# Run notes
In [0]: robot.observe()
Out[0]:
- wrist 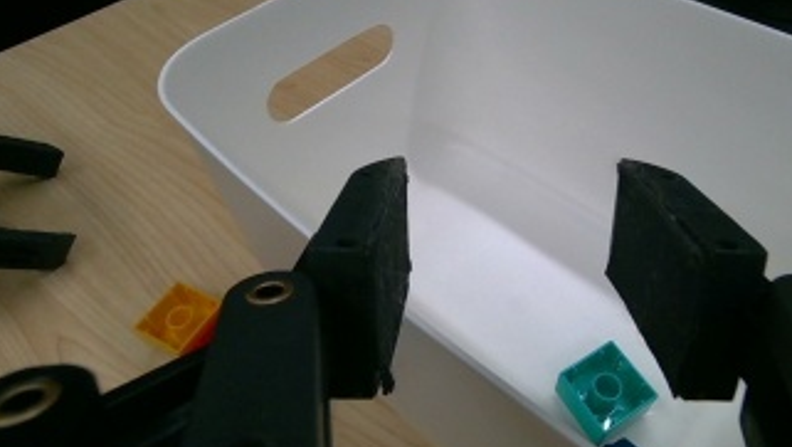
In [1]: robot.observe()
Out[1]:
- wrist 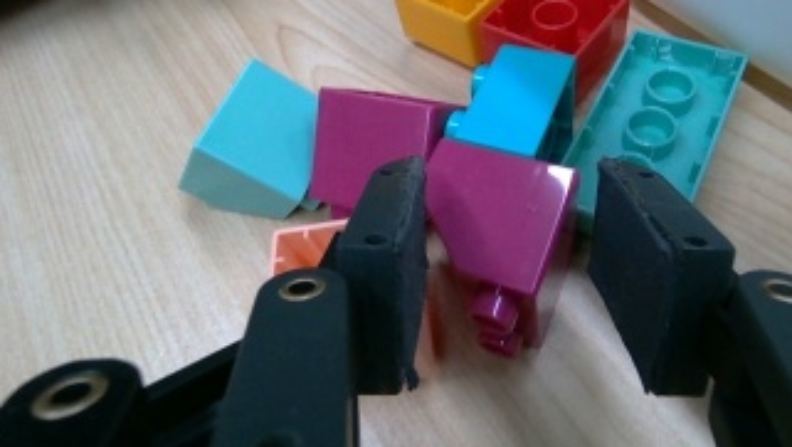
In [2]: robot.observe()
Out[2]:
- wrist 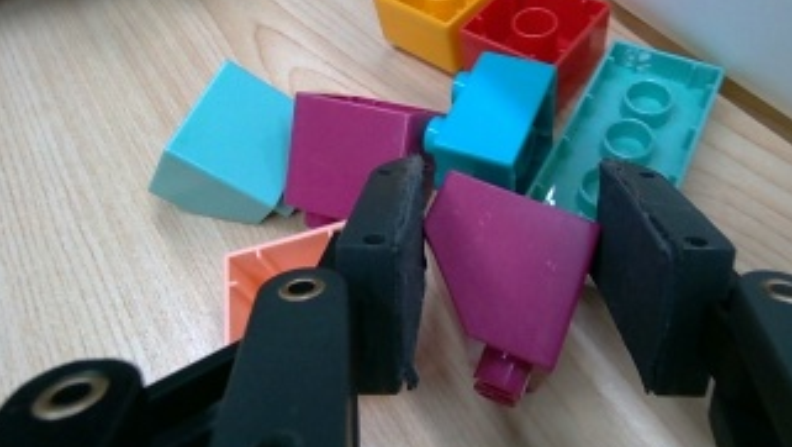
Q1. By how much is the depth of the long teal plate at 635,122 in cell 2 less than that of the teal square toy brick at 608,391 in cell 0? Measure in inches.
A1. 4.2 inches

